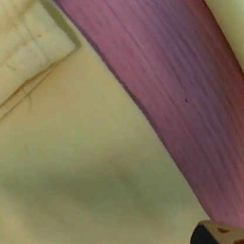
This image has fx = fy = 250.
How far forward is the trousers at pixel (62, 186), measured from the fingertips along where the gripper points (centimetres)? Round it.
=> 3 centimeters.
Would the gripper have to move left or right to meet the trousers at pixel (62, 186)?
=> Left.
